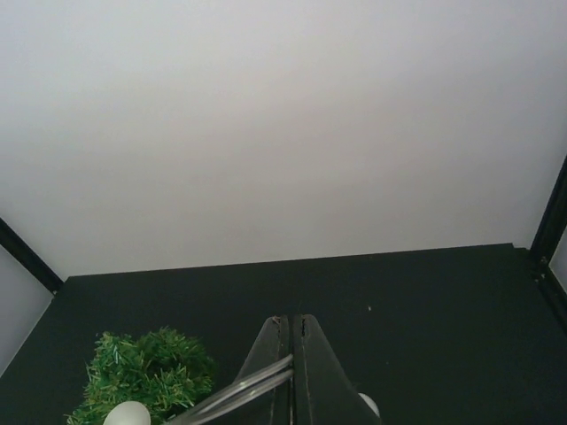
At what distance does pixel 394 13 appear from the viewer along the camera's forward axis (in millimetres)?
470

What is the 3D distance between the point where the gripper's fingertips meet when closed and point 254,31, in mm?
504

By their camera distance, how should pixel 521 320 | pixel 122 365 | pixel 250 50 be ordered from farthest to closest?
1. pixel 521 320
2. pixel 250 50
3. pixel 122 365

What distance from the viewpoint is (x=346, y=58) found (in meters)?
0.51

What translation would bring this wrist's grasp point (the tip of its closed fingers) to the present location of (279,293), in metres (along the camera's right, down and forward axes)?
(-0.004, 0.140, 0.659)

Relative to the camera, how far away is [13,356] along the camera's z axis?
2.758 feet

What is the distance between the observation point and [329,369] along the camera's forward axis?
2.47 inches

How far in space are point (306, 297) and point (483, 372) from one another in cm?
33.4

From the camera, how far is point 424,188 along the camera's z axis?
25.86 inches

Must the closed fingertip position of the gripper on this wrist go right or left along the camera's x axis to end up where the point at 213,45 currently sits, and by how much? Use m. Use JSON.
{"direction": "left", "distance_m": 0.102}

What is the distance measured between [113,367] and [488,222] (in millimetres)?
702

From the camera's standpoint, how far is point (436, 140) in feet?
1.93

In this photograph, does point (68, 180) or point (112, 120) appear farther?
point (68, 180)

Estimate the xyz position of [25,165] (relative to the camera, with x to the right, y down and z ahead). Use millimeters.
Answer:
(-523, -100, 703)

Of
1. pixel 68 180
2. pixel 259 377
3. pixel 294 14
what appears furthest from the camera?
pixel 68 180

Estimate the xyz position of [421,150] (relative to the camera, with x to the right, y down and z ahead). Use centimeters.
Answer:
(24.7, -11.1, 60.4)

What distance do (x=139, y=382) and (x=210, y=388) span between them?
0.287 ft

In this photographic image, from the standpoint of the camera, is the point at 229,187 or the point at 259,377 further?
the point at 229,187

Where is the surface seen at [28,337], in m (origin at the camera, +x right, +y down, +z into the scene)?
(-0.597, 0.295, 0.815)

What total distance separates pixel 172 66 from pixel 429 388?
65.7cm

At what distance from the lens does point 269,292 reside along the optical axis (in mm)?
762

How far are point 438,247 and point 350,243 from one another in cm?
19.1

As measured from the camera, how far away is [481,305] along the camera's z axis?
63.8 cm

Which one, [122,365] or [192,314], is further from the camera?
[192,314]

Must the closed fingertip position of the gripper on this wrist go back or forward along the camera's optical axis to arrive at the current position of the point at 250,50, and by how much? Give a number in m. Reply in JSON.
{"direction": "forward", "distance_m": 0.423}

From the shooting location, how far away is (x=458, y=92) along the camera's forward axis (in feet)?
1.75

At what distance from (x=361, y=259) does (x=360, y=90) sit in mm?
381
